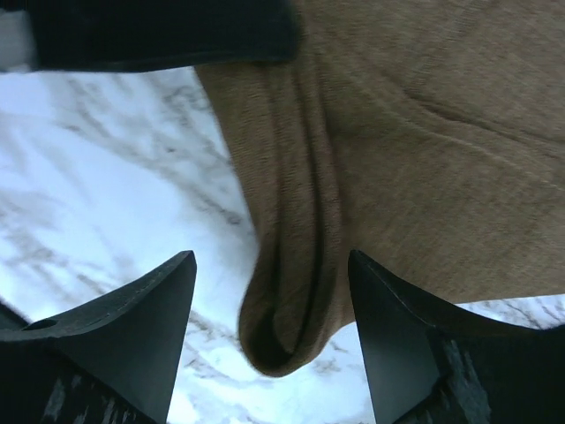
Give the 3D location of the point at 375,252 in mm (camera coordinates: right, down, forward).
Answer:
(44, 19, 169)

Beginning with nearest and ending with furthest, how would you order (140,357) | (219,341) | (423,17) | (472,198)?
(140,357) < (423,17) < (472,198) < (219,341)

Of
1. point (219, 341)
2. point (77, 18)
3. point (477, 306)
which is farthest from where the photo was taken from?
point (219, 341)

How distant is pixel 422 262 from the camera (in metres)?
0.17

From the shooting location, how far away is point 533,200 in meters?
0.15

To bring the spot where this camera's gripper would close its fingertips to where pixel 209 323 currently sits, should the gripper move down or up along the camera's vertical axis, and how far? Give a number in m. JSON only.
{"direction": "down", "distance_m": 0.047}

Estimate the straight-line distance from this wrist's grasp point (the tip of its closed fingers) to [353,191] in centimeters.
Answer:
4.8

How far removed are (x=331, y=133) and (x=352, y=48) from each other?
0.111 ft

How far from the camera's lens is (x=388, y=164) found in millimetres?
151

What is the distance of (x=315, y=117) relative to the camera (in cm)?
13.8

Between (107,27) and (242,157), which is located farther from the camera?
(242,157)

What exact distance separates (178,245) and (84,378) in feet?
0.40

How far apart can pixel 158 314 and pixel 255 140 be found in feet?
0.24

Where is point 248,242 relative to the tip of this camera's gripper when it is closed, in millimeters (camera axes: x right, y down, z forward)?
(-13, -5, 33)

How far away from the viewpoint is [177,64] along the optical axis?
9.5 centimetres

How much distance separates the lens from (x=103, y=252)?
0.20m

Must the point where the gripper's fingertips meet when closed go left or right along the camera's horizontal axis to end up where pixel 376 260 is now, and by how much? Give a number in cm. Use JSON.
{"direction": "right", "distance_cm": 5.1}

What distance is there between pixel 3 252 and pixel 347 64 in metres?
0.23

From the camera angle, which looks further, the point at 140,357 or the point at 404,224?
the point at 404,224

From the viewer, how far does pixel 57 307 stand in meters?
0.23

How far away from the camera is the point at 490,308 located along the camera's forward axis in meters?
0.18

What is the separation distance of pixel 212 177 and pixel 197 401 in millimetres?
173

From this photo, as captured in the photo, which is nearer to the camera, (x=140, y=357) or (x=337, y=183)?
(x=140, y=357)

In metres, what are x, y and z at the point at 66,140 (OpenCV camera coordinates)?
(-0.110, -0.037, 0.172)

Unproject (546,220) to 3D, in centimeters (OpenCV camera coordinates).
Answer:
(11.5, 0.3, 15.0)

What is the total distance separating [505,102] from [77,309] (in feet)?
0.53

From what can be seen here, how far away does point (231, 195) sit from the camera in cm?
17.2
